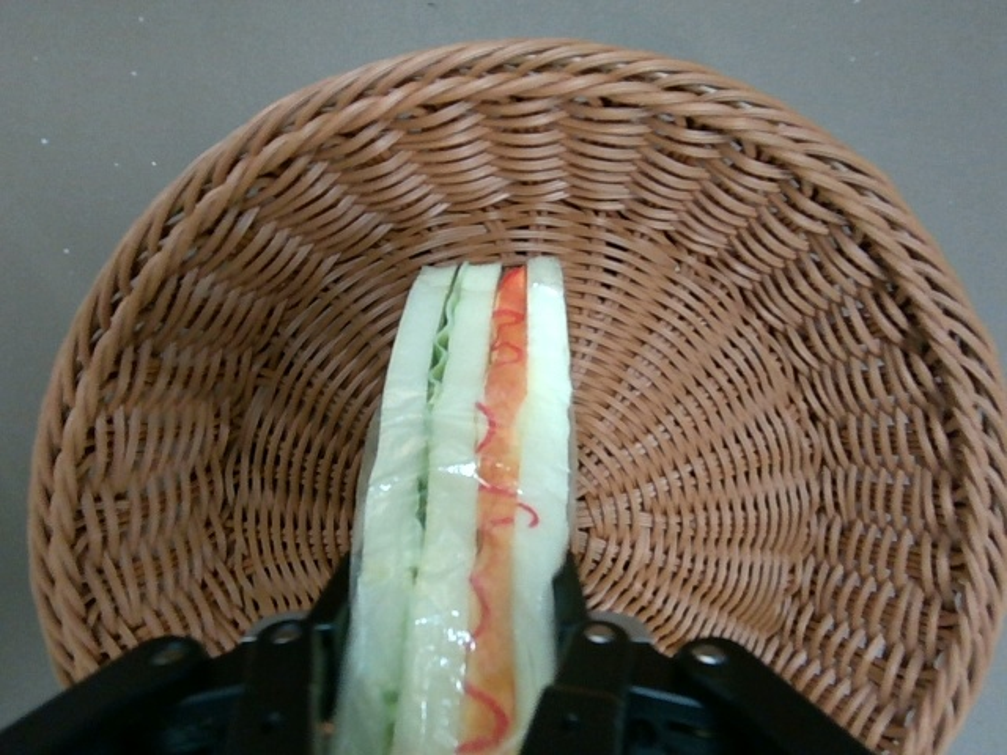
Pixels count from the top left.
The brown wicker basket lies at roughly 22 cm from the camera.
